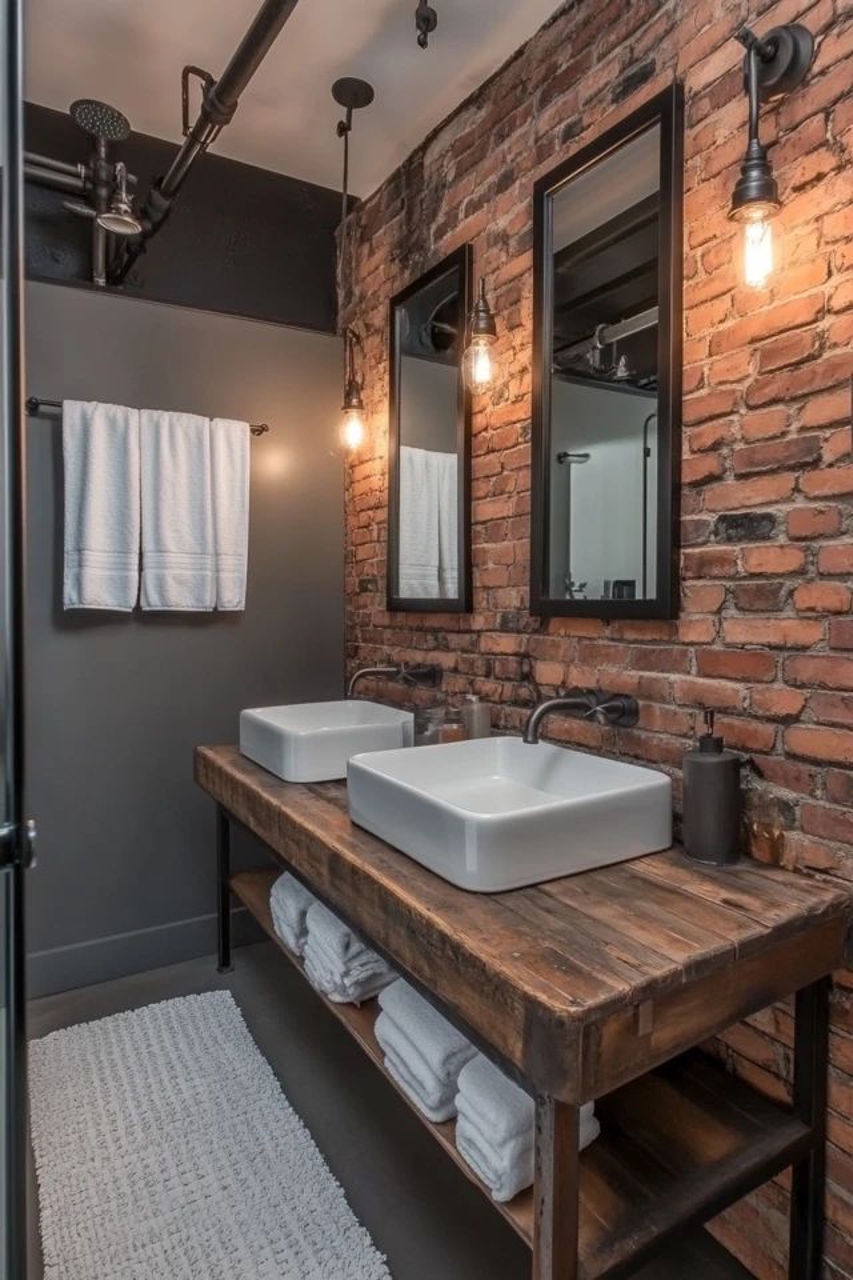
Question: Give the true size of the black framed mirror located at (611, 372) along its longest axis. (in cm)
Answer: About 84.4 cm.

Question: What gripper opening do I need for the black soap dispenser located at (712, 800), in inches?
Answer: Approximately 3.2 in.

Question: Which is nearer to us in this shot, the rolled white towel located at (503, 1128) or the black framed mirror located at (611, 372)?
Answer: The rolled white towel sits closer.

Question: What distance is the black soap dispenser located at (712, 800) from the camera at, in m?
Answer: Around 1.235 m.

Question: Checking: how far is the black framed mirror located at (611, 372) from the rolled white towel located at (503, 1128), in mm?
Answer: The distance is about 1164 mm.

